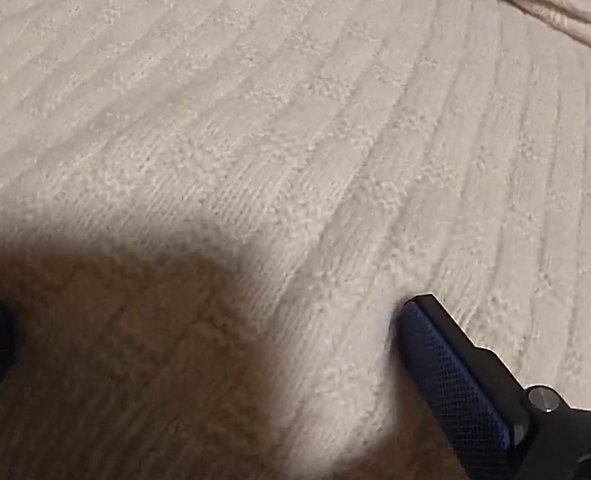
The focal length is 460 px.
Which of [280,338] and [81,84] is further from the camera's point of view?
[81,84]

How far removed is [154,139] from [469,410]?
4.34 inches

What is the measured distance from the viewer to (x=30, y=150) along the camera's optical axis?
0.12 metres

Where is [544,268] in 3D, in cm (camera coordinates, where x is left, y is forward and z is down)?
(-7.8, 12.9, 1.1)

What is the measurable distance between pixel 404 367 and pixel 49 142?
0.12m

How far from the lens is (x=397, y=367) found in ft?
0.37

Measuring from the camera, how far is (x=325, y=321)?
0.371 ft

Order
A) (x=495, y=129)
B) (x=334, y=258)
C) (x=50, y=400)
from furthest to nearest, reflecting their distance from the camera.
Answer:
(x=495, y=129)
(x=334, y=258)
(x=50, y=400)

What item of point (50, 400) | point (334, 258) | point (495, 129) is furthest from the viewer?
point (495, 129)

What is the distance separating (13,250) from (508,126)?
0.548 feet

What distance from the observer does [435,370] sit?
0.323 ft

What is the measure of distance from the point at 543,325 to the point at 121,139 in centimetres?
13.6

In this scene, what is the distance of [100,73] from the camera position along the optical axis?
0.14 meters

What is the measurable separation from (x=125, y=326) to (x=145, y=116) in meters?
0.07

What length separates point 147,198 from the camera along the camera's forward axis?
0.390ft

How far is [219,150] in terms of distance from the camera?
13.2cm

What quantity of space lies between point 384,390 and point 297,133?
3.10 inches

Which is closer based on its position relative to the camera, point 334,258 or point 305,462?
point 305,462

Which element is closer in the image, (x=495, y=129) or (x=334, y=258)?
(x=334, y=258)

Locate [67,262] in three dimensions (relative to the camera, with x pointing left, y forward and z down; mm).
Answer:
(58, 108, 7)

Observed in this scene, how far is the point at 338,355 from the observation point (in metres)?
0.11

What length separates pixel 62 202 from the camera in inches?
4.50

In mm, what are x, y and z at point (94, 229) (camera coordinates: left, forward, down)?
(52, 113, -2)
